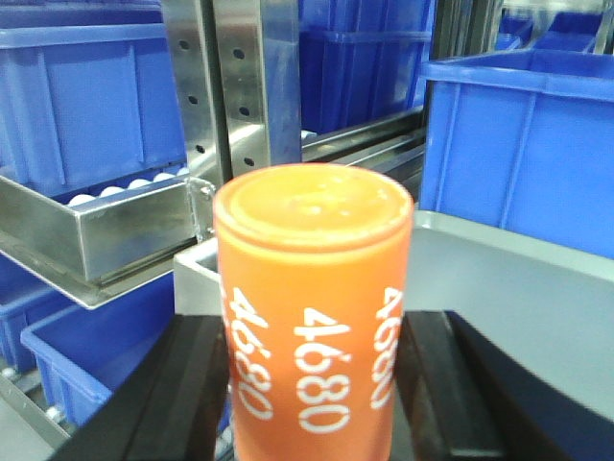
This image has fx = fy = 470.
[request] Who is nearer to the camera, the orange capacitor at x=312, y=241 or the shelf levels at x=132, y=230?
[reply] The orange capacitor is nearer the lens.
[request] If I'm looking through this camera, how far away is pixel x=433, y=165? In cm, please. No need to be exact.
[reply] It's roughly 51 centimetres from the lens.
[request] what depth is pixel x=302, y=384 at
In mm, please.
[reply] The depth is 99 millimetres.
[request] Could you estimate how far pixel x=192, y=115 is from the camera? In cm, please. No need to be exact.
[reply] Roughly 46 centimetres.
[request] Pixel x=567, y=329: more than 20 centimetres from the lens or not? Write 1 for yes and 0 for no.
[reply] 1
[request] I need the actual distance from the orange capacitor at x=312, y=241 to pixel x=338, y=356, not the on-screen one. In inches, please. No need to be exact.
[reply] 1 inch
